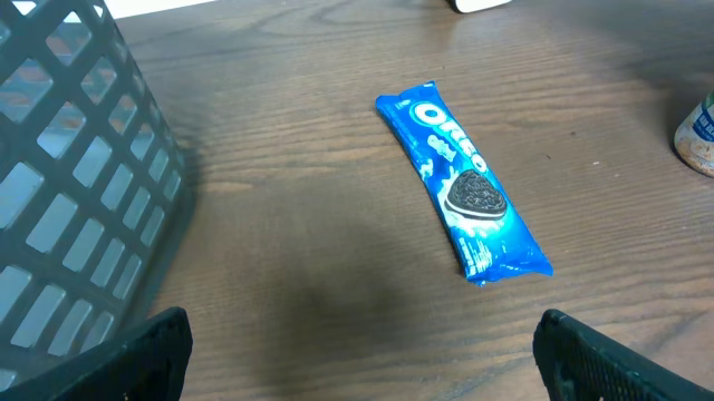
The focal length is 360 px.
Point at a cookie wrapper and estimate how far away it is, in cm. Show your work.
Location: (499, 252)
Opposite edges: (435, 204), (490, 170)
Size in the image = sqrt((490 - 435)^2 + (204 - 170)^2) = 65 px
True size ≈ 4.8 cm
Depth = focal length * true size / size in the image = 360 * 4.8 / 65 = 26.6 cm
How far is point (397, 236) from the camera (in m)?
0.28
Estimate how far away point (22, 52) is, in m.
0.14
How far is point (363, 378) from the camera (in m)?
0.23
